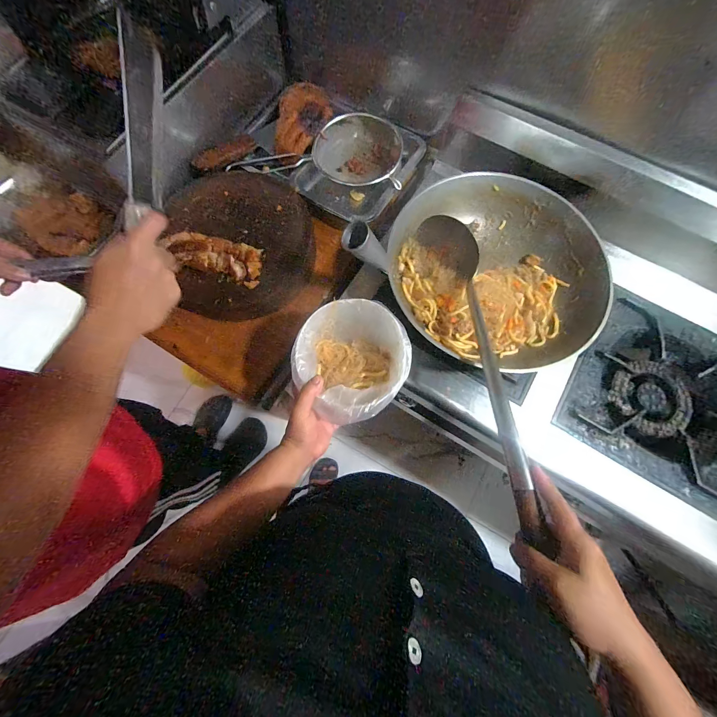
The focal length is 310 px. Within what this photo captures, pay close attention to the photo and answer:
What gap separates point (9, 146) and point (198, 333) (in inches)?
22.67

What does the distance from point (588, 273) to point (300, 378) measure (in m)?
0.491

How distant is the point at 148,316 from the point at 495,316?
18.78 inches

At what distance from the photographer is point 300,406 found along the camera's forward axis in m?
0.381

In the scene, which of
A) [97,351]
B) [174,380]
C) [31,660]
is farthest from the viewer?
[174,380]

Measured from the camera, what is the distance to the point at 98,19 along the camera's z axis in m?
0.473

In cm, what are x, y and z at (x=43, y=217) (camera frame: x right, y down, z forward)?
(-60.6, -27.1, 59.7)

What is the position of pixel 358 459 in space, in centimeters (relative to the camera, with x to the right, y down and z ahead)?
(0.1, 44.9, 138.1)

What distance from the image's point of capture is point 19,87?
514 millimetres

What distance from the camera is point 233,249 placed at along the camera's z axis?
0.534 meters

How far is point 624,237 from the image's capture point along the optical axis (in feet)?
2.561

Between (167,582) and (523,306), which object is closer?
(167,582)

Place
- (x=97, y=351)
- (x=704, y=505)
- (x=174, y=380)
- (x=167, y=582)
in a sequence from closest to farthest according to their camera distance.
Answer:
(x=167, y=582) < (x=97, y=351) < (x=704, y=505) < (x=174, y=380)

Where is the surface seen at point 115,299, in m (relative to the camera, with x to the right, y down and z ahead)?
(-0.259, -0.063, 0.331)

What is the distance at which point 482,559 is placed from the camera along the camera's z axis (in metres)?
0.354

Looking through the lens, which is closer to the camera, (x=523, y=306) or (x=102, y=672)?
(x=102, y=672)

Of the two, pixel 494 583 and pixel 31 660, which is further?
pixel 494 583

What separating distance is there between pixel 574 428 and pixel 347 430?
0.978 m

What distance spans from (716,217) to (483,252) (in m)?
0.529

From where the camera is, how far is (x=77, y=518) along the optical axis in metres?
0.362

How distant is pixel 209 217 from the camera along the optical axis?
544 millimetres

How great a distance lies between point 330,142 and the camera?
25.21 inches

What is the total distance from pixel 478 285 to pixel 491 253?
0.396 ft
